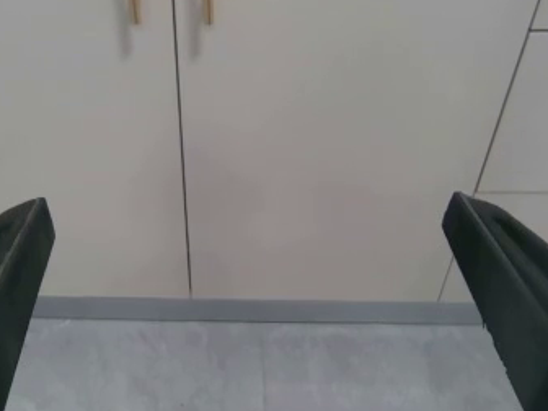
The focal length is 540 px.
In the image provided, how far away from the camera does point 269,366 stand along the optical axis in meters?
0.93

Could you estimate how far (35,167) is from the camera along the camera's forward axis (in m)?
0.72

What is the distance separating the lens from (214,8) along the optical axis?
61.3 cm

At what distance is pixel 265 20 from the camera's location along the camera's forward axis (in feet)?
2.06

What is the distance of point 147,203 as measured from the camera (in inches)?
30.35

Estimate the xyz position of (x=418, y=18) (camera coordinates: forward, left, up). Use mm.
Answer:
(638, -160, 211)

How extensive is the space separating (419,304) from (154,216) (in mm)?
514

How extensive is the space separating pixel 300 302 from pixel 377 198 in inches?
11.13

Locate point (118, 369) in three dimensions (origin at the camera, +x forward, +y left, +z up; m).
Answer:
(0.900, 0.275, -0.288)

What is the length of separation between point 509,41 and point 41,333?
87.4cm

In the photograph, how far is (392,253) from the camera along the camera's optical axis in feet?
2.79

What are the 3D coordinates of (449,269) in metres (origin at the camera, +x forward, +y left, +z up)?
(0.883, -0.275, -0.104)

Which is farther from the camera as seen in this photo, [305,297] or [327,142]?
[305,297]

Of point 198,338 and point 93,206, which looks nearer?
point 93,206

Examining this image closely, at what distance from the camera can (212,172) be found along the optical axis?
744 millimetres

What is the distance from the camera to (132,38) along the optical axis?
2.054ft

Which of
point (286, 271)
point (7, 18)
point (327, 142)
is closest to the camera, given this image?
point (7, 18)

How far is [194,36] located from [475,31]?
0.32m

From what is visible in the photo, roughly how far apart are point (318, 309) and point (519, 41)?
1.791 feet

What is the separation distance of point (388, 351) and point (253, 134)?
19.69 inches

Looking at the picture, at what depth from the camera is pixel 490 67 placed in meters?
0.68

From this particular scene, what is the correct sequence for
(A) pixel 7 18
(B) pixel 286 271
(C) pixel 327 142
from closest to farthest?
(A) pixel 7 18 → (C) pixel 327 142 → (B) pixel 286 271

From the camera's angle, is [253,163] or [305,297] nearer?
[253,163]
